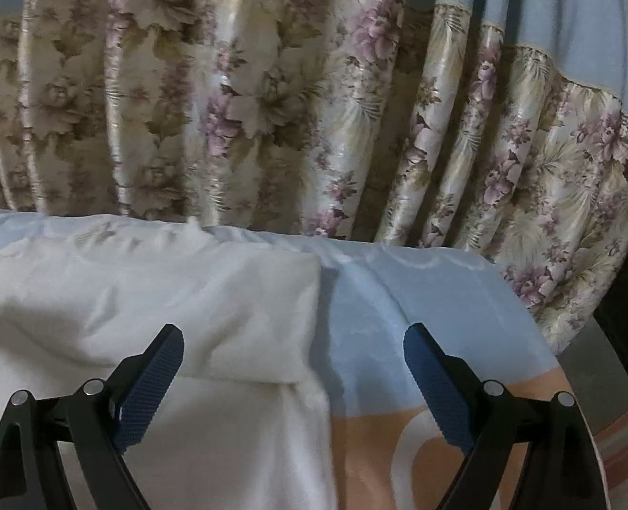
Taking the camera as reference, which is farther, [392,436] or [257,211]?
[257,211]

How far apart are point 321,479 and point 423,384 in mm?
122

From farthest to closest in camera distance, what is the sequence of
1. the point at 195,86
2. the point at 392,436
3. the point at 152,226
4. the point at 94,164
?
the point at 94,164 > the point at 195,86 > the point at 152,226 > the point at 392,436

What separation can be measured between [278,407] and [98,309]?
0.619ft

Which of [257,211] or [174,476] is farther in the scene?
[257,211]

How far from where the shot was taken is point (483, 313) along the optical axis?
1.078 ft

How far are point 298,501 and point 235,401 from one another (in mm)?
87

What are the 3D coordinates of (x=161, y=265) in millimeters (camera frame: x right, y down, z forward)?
(-161, 12, 284)

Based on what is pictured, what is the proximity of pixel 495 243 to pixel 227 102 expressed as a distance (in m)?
0.660

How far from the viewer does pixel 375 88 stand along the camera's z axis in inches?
15.56

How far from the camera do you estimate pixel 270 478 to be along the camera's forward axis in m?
0.149

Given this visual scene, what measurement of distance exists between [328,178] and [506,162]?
1.155 feet

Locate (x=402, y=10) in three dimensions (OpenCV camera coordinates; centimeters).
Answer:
(14.8, -37.5, 32.6)

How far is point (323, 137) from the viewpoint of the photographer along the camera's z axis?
48.7 centimetres

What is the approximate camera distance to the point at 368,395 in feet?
0.730

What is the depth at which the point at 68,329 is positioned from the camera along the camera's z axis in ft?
0.633

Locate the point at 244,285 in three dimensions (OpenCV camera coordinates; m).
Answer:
(-0.061, 0.027, 0.256)

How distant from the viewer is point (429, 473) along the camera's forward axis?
0.168 meters

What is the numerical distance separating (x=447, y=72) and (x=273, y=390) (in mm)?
500

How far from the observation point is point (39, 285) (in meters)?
0.214

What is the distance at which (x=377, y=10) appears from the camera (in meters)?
0.316

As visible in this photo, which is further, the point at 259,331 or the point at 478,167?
the point at 478,167

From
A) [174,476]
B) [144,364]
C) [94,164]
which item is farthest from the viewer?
[94,164]
